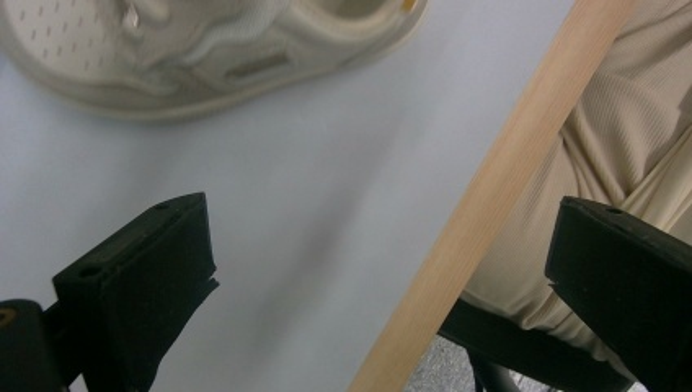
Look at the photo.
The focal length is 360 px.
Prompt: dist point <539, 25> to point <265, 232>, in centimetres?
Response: 17.3

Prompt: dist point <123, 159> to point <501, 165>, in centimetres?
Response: 20.3

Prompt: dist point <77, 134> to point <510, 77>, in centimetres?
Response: 20.9

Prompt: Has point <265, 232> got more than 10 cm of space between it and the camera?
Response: yes

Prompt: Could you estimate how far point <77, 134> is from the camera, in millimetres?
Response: 159

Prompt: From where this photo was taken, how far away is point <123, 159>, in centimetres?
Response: 16.3

